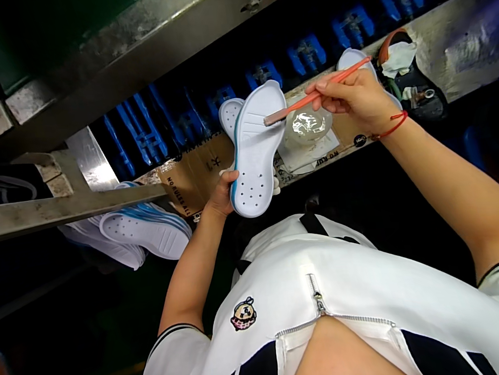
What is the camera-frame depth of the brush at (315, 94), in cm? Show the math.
Edge pixels: (264, 124), (371, 60)
True span across the view ≈ 19.1 cm
Span in pixels = √((371 − 264)² + (124 − 60)²) = 125 px
Focal length ≈ 210 px
Depth = focal length × true span / span in pixels = 210 × 19.1 / 125 = 32.1 cm
